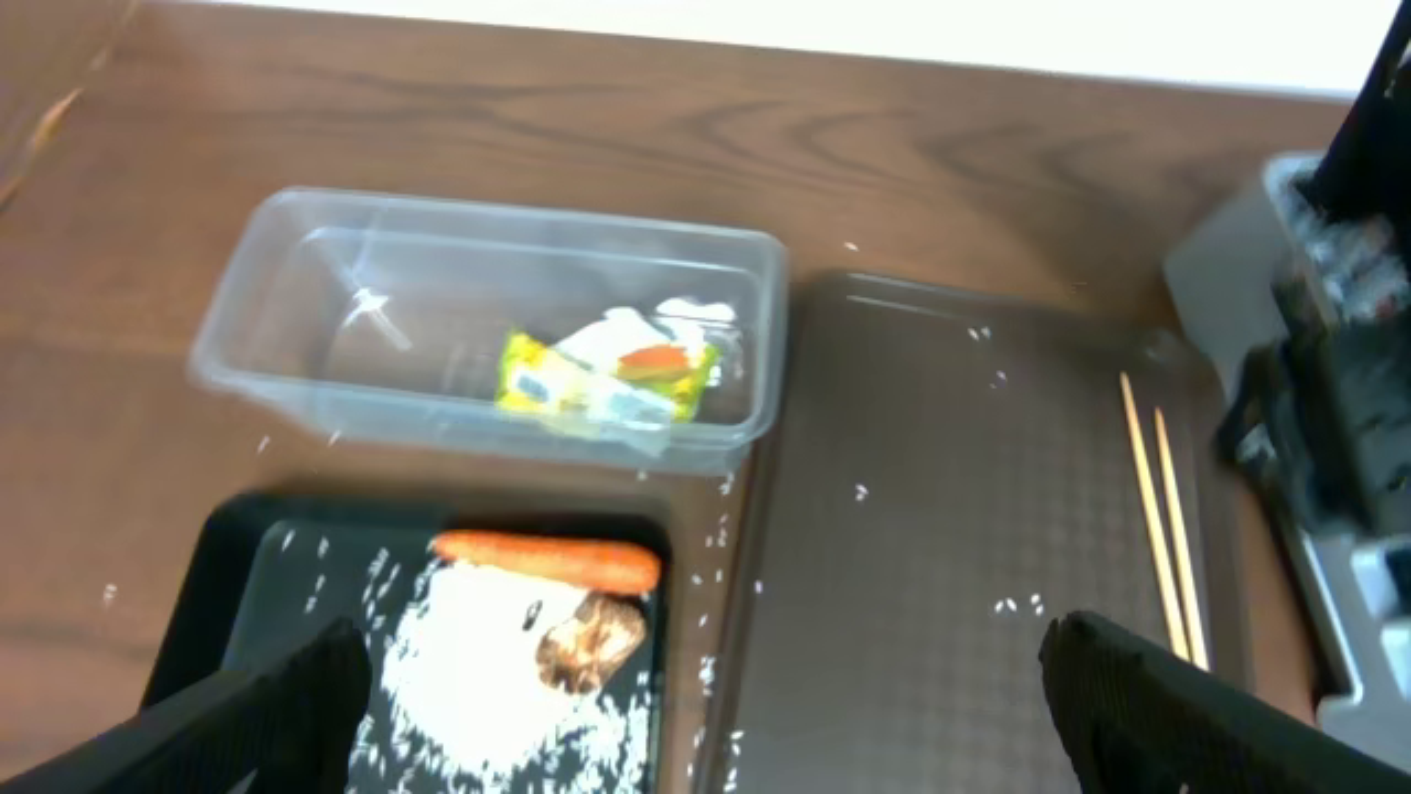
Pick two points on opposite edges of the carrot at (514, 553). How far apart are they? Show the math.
True size: about 13.7 cm
Edges: (435, 542), (660, 574)
Size in pixels = sqrt((660 - 435)^2 + (574 - 542)^2) = 227 px
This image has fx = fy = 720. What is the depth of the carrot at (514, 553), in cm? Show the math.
Distance from the camera = focal length * true size / size in pixels = 720 * 13.7 / 227 = 43.5 cm
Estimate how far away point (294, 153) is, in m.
0.570
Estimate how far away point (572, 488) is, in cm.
45.7
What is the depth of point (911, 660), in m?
0.416
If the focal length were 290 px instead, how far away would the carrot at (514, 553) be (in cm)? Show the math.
Distance from the camera = focal length * true size / size in pixels = 290 * 13.7 / 227 = 17.5 cm
